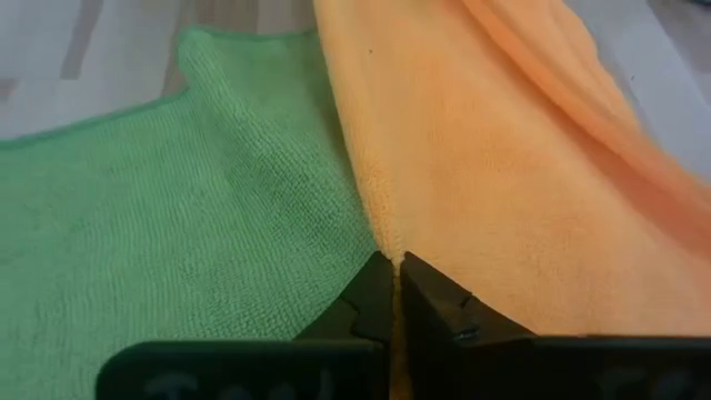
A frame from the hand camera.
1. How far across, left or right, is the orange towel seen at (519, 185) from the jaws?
Estimate: 5.8 centimeters right.
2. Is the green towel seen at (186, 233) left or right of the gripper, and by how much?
7.9 centimeters left, approximately.
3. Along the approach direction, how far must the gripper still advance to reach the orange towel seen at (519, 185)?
5.0 centimeters more.
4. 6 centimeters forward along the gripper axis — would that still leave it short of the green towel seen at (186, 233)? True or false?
false
